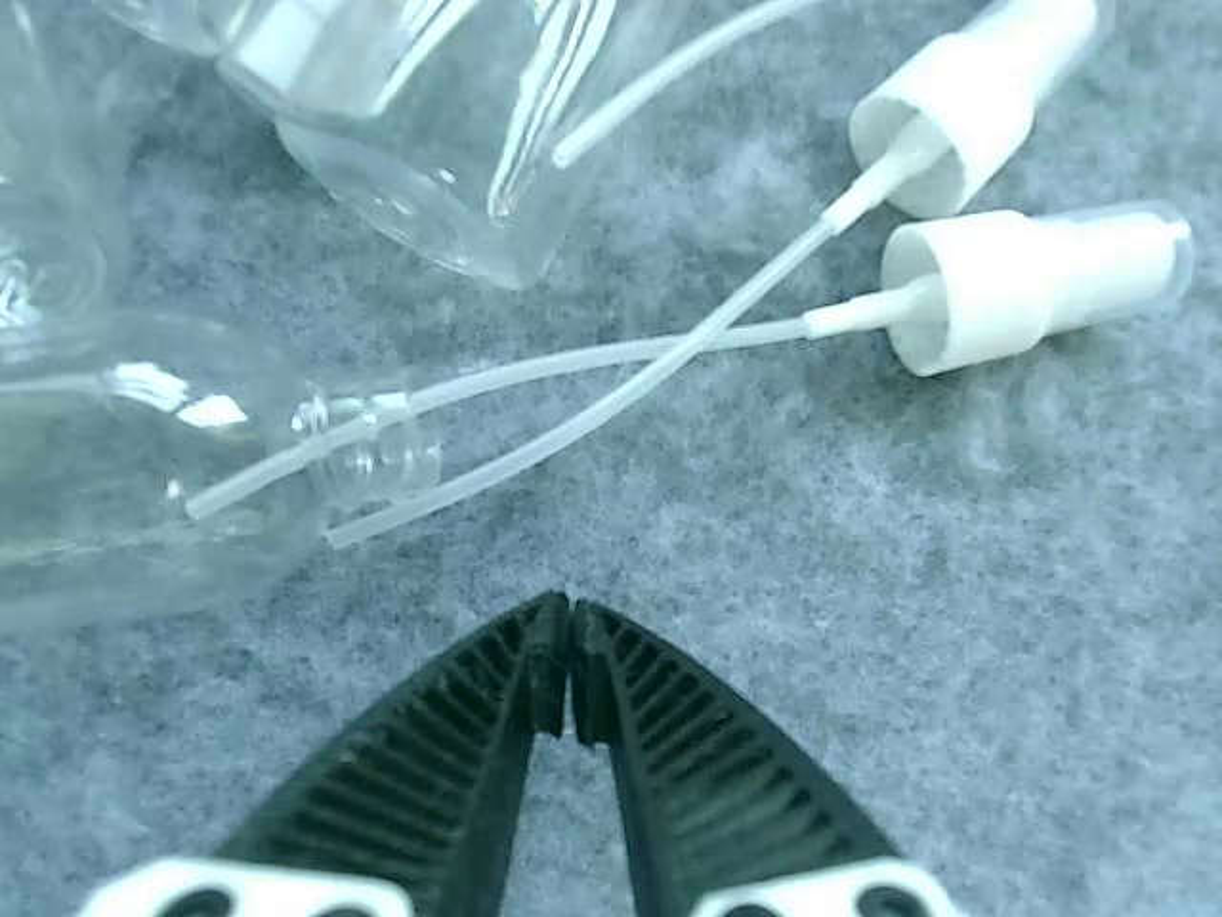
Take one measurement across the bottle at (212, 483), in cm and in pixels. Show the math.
Actual size ≈ 4.6 cm
Edge pixels: (195, 320), (225, 598)
Apparent size = √((225 − 195)² + (598 − 320)²) = 280 px
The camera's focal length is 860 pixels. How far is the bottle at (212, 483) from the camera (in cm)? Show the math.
Distance = focal length × actual size ÷ apparent size = 860 × 4.6 ÷ 280 = 14.1 cm
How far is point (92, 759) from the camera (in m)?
0.133
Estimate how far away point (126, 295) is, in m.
0.144
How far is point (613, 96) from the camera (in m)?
0.149
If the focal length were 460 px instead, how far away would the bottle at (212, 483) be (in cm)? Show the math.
Distance = focal length × actual size ÷ apparent size = 460 × 4.6 ÷ 280 = 7.6 cm
